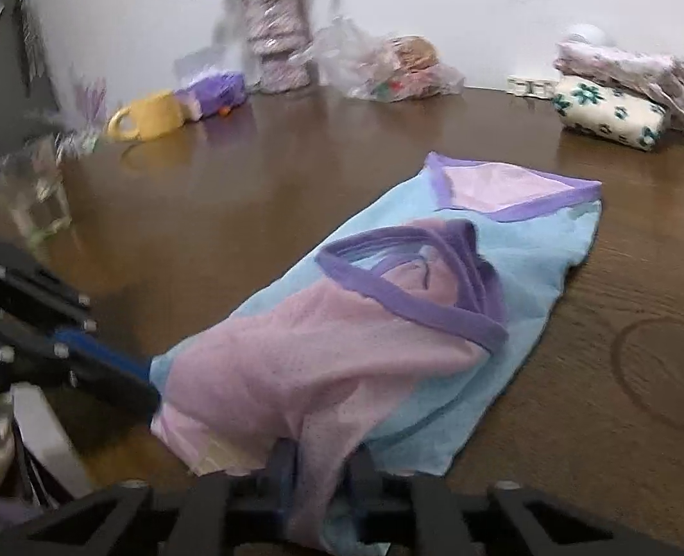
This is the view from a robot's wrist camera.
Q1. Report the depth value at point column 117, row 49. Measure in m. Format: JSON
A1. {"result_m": 1.766}

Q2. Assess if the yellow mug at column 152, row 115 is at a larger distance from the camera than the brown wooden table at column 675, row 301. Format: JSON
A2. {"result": true}

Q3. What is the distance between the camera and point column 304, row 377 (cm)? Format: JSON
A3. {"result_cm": 15.4}

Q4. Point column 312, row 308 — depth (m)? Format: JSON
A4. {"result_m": 0.185}

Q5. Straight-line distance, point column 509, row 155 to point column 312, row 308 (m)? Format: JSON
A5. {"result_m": 0.350}

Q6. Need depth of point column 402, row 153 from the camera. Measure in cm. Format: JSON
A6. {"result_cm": 49.0}

